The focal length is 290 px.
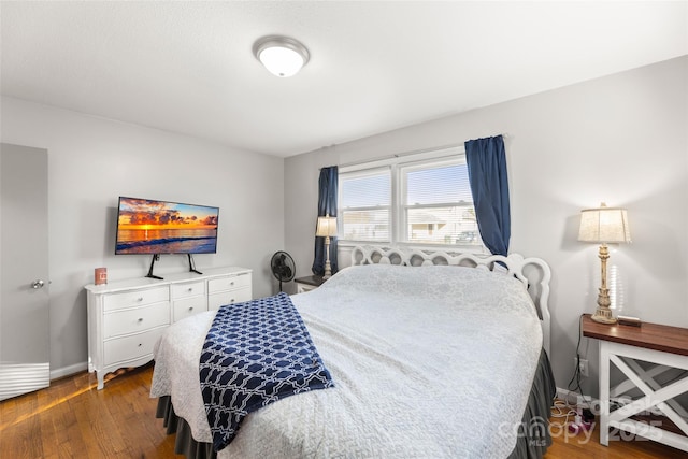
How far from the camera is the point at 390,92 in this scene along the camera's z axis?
2.43 metres

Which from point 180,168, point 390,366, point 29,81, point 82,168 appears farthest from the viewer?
point 180,168

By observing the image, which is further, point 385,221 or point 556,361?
point 385,221

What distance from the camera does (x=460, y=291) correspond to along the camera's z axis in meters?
2.38

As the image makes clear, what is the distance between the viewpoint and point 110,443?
6.13ft

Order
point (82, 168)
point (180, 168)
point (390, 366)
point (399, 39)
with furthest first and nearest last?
1. point (180, 168)
2. point (82, 168)
3. point (399, 39)
4. point (390, 366)

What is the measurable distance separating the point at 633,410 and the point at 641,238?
1.15m

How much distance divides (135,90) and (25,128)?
3.79 ft

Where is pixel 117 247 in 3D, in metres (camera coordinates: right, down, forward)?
(-2.27, 0.18, 2.87)

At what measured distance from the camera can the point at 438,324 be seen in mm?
1962

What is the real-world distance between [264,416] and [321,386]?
24 centimetres

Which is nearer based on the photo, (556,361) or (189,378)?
(189,378)

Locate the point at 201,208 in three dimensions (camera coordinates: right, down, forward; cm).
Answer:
(-174, -26, 349)

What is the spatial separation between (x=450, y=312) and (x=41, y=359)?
3530mm

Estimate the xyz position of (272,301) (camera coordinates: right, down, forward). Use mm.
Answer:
(-600, 604, 2395)

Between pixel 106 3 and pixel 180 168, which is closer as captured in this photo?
pixel 106 3

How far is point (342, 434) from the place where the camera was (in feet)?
3.05

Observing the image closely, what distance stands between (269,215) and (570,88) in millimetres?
3819

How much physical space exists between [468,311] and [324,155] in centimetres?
284

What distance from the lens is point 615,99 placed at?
2145 mm

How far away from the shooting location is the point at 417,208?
323cm

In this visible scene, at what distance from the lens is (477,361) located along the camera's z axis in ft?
4.61

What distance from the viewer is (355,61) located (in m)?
1.97
